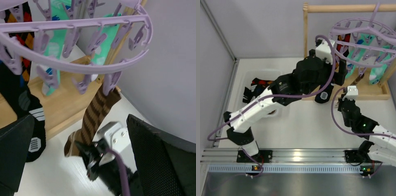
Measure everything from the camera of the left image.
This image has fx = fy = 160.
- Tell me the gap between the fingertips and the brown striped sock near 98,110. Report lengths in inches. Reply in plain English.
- Distance from the fingertips to the brown striped sock near 98,110: 6.0 inches.
